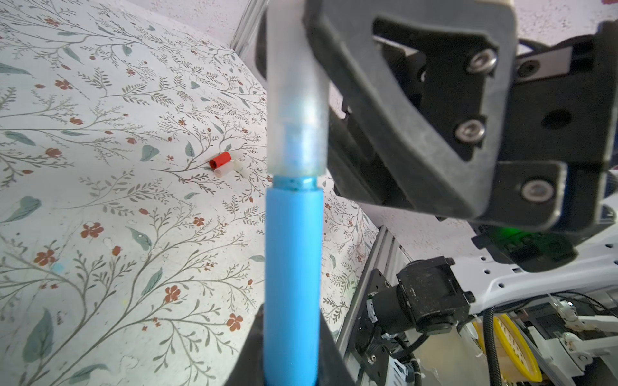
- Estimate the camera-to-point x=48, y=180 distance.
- 213 mm.
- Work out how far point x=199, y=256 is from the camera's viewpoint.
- 262 mm.
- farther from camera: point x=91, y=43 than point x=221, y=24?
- No.
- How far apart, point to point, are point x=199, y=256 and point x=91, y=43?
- 375 mm.
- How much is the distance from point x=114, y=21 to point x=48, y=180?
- 375 mm.
